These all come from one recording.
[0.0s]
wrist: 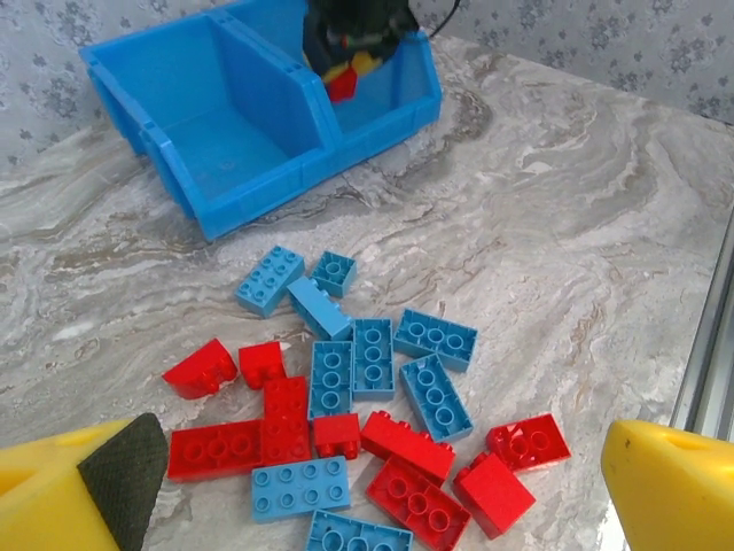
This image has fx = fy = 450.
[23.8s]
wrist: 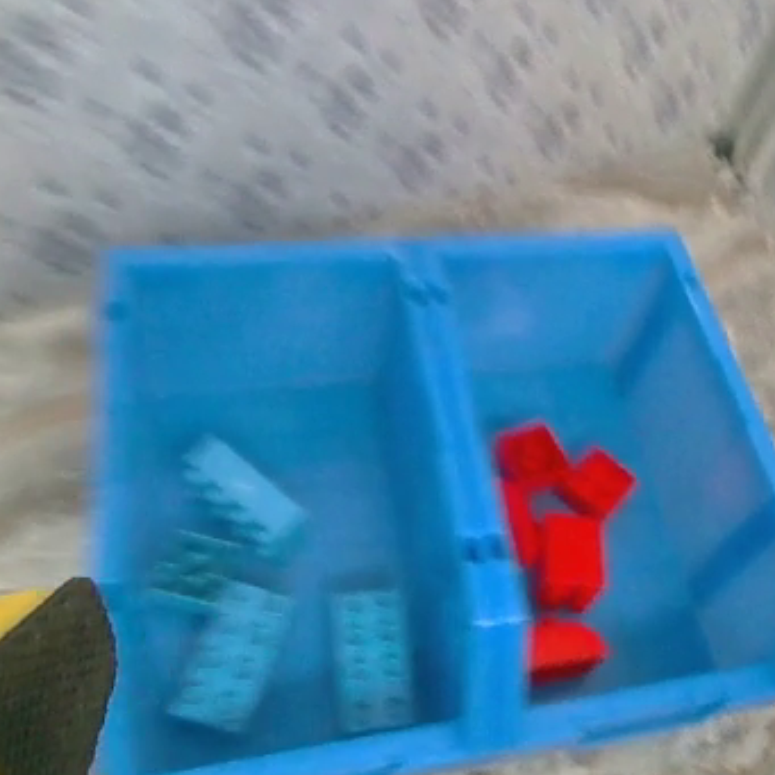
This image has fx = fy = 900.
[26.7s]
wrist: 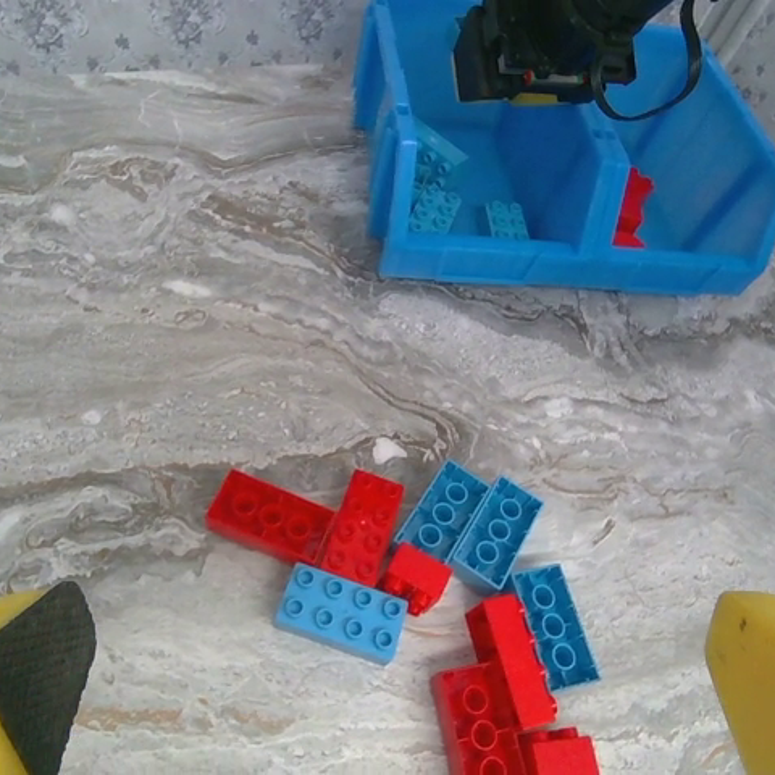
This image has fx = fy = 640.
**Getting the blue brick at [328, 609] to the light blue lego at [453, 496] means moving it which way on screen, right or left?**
right

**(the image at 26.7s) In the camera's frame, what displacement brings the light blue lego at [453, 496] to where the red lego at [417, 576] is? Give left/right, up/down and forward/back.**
left: 24 millimetres; down: 34 millimetres; back: 49 millimetres

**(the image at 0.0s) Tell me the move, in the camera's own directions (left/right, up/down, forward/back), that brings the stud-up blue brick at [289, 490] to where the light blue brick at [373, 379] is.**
right: 56 millimetres; up: 64 millimetres; forward: 44 millimetres

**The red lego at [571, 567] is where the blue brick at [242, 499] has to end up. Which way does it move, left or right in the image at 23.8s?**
right

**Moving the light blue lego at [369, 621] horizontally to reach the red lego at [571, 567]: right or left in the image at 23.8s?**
right

